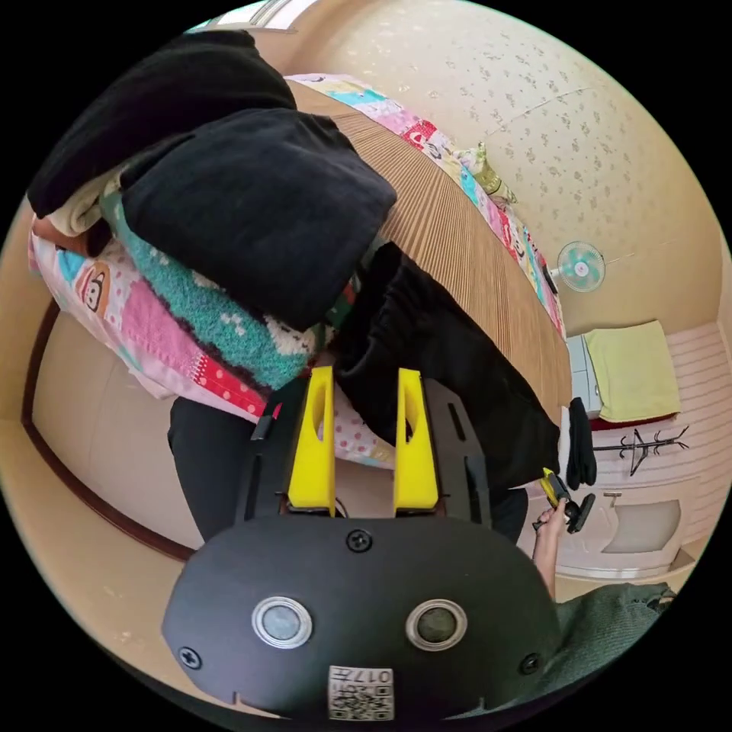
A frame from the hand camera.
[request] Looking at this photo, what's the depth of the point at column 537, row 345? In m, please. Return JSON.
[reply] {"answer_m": 0.744}
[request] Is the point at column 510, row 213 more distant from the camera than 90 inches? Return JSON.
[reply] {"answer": false}
